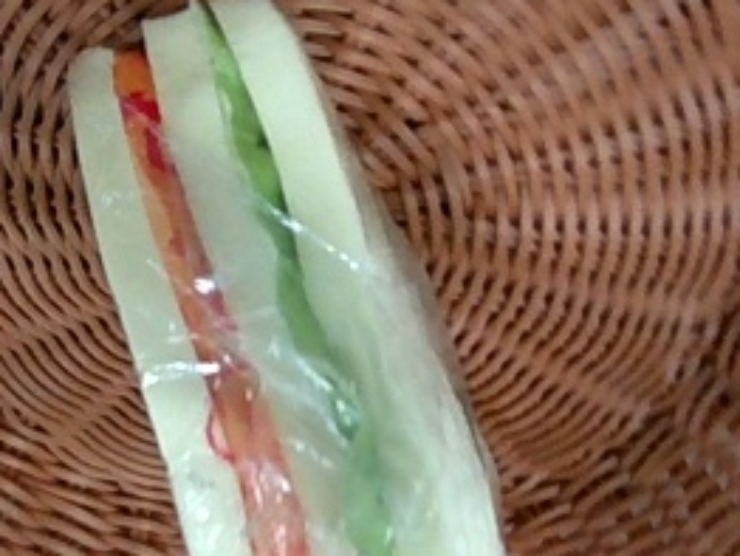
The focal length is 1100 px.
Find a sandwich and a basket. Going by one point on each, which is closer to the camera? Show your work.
Sandwich: at (289, 424), depth ≈ 19.7 cm
Basket: at (713, 52), depth ≈ 22.4 cm
Depths: 19.7 < 22.4
Closer: sandwich
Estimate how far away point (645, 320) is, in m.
0.263
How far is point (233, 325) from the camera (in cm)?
20.1
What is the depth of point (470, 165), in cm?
24.1
